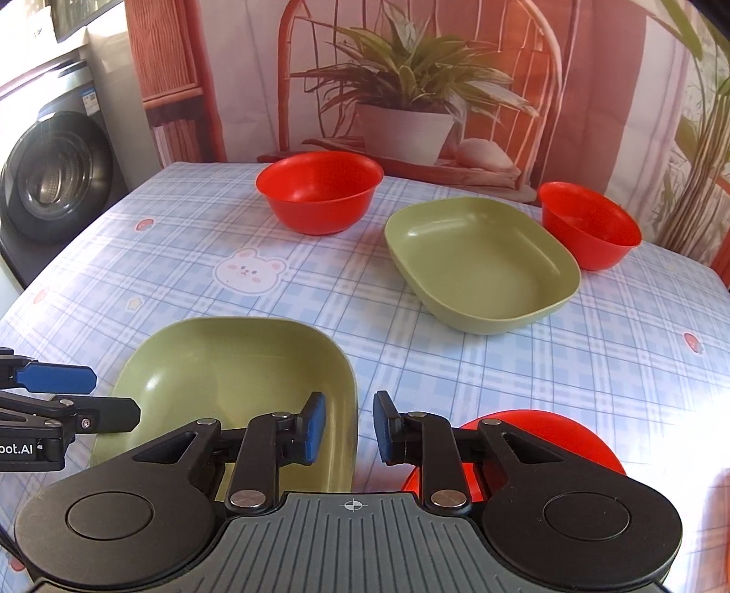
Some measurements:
The red bowl @ (570, 438) and the table @ (456, 365): distance? Answer in a sentence.
Between the red bowl @ (570, 438) and the table @ (456, 365), the distance is 99 mm.
Camera-to-red bowl @ (570, 438) range? Answer in a sentence.
The distance between the lens and the red bowl @ (570, 438) is 133 mm.
I'd like to know which is nearer the camera: the spot at (491, 119) or the spot at (489, 334). Answer in a sentence.
Of the spot at (491, 119) and the spot at (489, 334), nearest the camera position is the spot at (489, 334).
Which one is closer to the lens, the spot at (148, 384) or the table @ (456, 365), in this image? Answer in a sentence.
When the spot at (148, 384) and the table @ (456, 365) are compared by distance to the camera, the closer is the spot at (148, 384).
Depth comparison between the spot at (240, 159) and the spot at (452, 566): which is farther? Answer in a sentence.
Of the pair the spot at (240, 159) and the spot at (452, 566), the one farther out is the spot at (240, 159).
Measure the straight-line distance from the spot at (393, 345) to the spot at (495, 460). Answer in a sentence.
In the real scene, the spot at (393, 345) and the spot at (495, 460) are separated by 166 mm, point to point.
Guess how far the spot at (393, 345) is from the lens. Answer in a sentence.
Looking through the camera, the spot at (393, 345) is about 235 mm away.
What's the length of the vector from the spot at (148, 384) to the spot at (240, 159)? Answer in a sentence.
The distance of the spot at (148, 384) from the spot at (240, 159) is about 529 mm.
